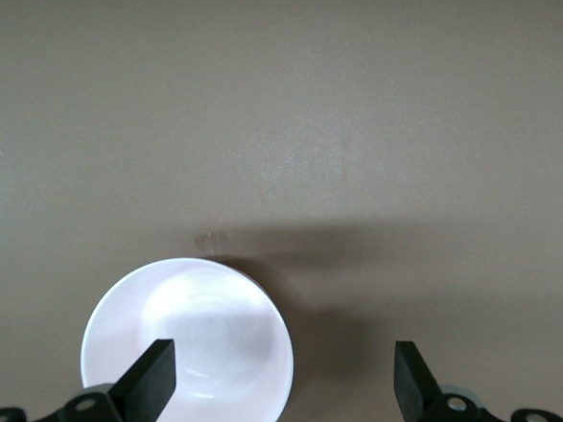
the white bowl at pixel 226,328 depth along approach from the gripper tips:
8 cm.
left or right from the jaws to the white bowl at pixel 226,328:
Left.
